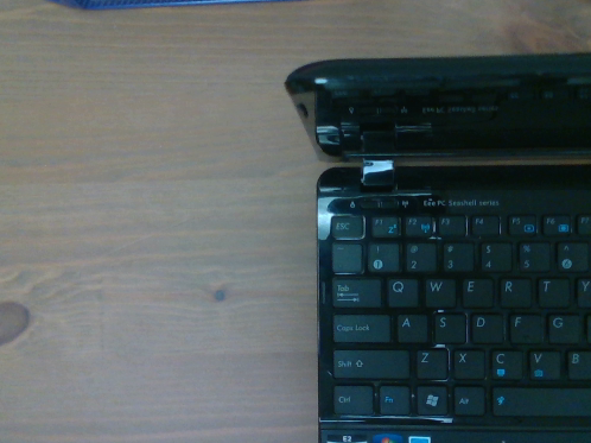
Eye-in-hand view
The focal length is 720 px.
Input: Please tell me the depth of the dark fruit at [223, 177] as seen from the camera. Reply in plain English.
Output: I can't find the dark fruit in this picture.
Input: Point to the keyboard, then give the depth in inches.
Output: [500, 329], 12.5 inches
